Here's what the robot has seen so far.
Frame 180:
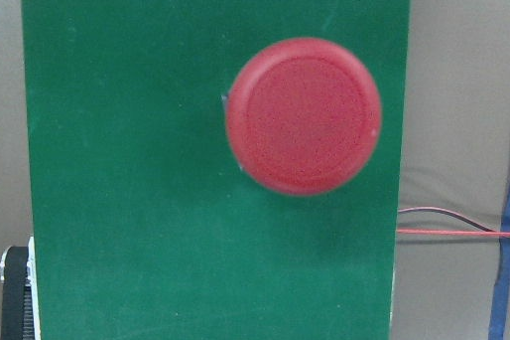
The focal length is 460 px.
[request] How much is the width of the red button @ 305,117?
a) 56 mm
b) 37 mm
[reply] a
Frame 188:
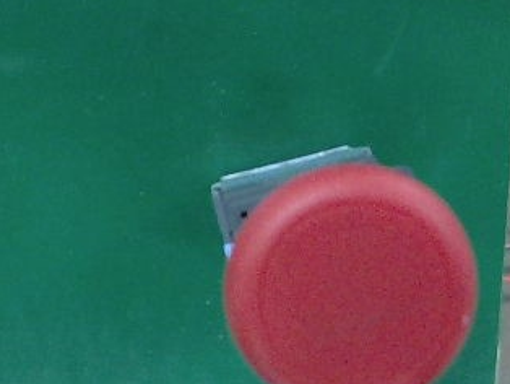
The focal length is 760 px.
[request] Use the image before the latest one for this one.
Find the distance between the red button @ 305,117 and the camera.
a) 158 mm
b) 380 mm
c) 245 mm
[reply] a
